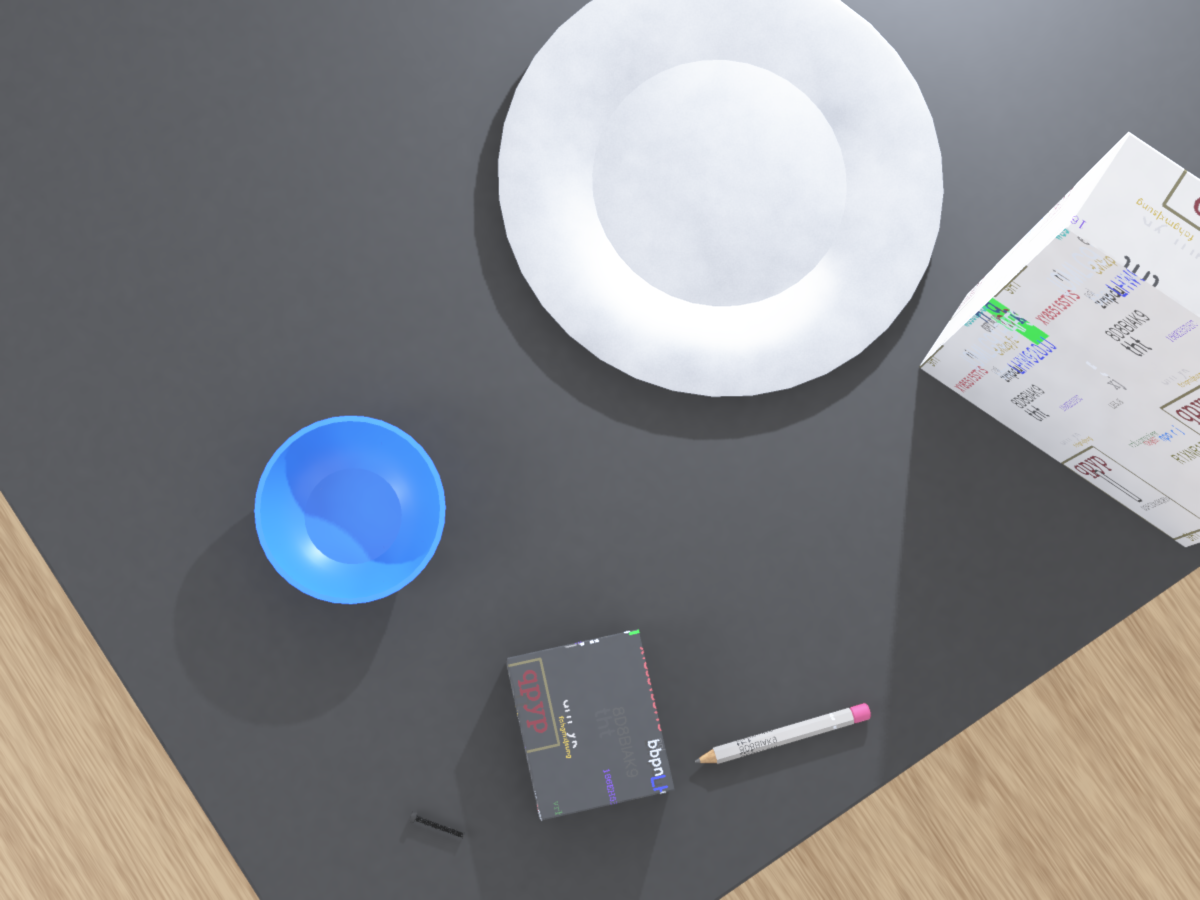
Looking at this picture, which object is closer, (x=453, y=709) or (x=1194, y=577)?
(x=453, y=709)

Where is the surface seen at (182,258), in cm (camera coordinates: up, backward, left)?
(11.1, -122.0, 24.3)

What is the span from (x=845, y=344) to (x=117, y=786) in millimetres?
1111

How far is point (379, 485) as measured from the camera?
120.2 cm

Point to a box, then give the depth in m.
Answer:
(589, 724), 1.160 m

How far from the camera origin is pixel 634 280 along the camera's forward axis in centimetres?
122.9

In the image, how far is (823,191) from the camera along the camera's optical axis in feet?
4.087

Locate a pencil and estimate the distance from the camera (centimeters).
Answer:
(786, 734), 118.8 centimeters

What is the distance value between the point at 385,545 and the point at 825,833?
3.330 ft

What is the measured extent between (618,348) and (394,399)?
0.133m

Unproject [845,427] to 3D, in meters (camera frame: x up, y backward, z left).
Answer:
(0.013, -1.228, -0.144)

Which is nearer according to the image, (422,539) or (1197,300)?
(1197,300)

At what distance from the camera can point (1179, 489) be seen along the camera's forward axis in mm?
1145

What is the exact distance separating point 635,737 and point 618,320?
0.792 ft

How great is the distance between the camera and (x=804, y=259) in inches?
48.75

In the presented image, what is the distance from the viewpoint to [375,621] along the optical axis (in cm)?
119.3

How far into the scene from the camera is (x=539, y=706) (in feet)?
3.807

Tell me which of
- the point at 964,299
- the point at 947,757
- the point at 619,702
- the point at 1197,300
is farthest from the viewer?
the point at 947,757

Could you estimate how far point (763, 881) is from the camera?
2.080 metres
